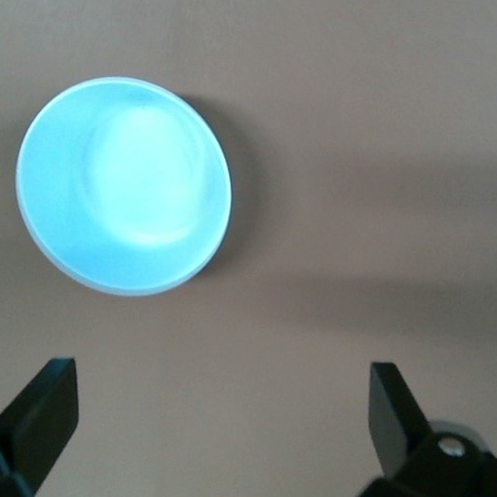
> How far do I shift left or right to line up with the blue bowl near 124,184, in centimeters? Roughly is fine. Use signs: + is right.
-7
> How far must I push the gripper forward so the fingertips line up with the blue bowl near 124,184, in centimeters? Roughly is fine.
15
